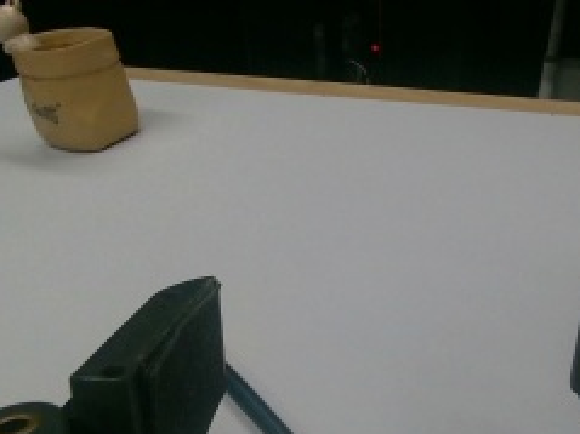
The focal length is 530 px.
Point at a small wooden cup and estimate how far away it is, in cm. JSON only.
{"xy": [81, 103], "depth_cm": 39.1}
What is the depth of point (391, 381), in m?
0.202
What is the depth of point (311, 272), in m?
0.262
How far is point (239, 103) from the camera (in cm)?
48.1
